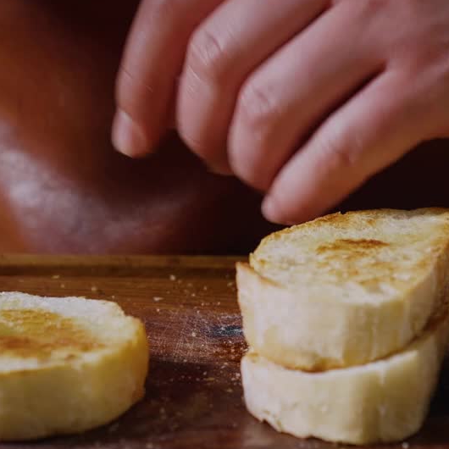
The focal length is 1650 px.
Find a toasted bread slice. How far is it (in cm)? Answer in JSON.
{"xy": [38, 363], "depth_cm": 52.2}
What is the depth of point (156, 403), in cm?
54.2
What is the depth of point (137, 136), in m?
0.582
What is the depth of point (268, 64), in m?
0.551
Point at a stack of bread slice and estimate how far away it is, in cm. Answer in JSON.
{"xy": [350, 324], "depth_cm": 51.4}
